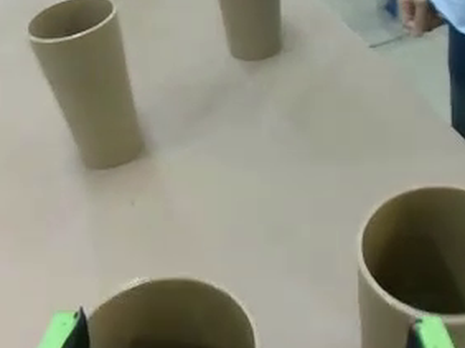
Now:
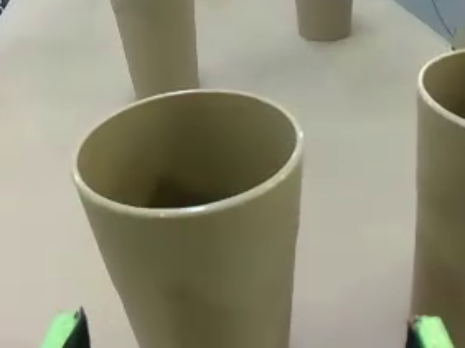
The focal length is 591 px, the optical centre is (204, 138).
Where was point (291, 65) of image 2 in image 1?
[225, 94]
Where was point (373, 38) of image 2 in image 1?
[305, 50]
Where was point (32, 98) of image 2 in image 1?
out of view
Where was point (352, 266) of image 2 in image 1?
[307, 331]
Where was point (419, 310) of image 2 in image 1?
out of view
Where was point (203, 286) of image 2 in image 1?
out of view
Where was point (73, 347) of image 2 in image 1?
on the gripper
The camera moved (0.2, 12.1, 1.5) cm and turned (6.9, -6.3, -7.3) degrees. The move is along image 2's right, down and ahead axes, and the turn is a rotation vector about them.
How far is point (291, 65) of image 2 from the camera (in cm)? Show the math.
Match in image 1: (225, 94)
Lens distortion: small
Corrected for the turn = (225, 94) rotated by (-6.9, 6.3, 7.3) degrees = (291, 172)
Disparity in y = 172 − 65 = 107 px
Pixels from centre = 172 − 138 = 34 px
Depth = (focal length × move down − pixels from centre × move ahead) ÷ disparity = (591 × 12.1 − 34 × 1.5) ÷ 107 = (7151.1 − 51) ÷ 107 = 7100.1 ÷ 107 = 66.4 cm
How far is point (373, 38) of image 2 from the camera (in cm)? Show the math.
Match in image 1: (305, 50)
Lens distortion: too large to triangulate
Depth ≈ 70.6 cm
